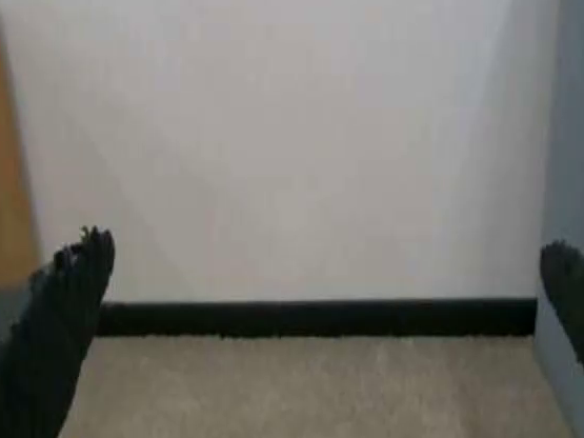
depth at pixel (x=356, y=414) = 0.705 m
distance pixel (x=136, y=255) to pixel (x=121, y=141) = 0.148 m
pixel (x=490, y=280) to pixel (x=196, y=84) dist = 0.521 m
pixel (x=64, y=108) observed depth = 0.825 m
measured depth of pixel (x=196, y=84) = 0.796 m
